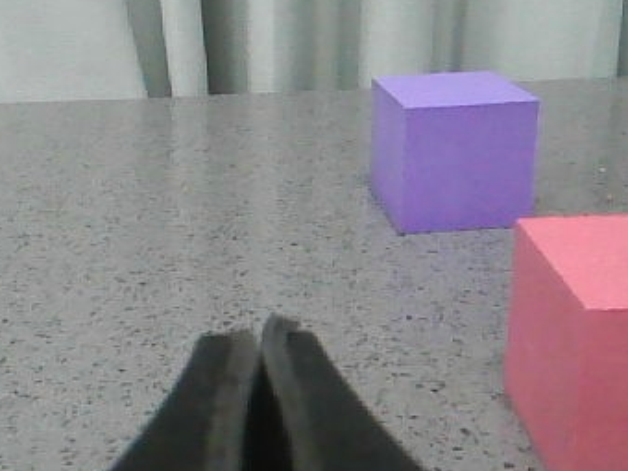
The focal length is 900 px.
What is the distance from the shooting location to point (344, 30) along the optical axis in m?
0.674

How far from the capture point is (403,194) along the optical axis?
16.08 inches

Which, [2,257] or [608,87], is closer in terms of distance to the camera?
[2,257]

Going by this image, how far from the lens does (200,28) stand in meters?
0.639

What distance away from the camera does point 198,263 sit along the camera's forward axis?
38.7 centimetres

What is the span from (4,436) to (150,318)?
8.0 centimetres

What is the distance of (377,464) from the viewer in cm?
8.5

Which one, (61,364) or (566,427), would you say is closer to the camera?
(566,427)

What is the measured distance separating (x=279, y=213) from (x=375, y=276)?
0.081m

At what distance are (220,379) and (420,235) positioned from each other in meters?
0.317

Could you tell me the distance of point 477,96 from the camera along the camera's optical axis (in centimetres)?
40.7

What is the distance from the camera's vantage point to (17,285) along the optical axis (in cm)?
36.6

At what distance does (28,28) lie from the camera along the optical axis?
616 mm

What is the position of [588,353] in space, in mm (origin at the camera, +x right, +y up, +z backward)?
(67, -29, -232)

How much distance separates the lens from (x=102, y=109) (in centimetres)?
61.4

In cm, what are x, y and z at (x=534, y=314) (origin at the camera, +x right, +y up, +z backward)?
(6.3, -2.2, -26.7)

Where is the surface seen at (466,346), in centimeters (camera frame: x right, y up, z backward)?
(5.3, -3.8, -32.5)

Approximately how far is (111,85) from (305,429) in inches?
22.95

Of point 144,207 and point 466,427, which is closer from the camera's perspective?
point 466,427

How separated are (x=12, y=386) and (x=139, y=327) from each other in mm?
53

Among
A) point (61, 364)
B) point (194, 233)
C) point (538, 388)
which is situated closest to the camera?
point (538, 388)

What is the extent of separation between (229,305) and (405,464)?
270 millimetres

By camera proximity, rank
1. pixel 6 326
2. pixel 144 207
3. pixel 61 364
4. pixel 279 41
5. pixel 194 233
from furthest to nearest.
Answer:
pixel 279 41 > pixel 144 207 > pixel 194 233 > pixel 6 326 > pixel 61 364
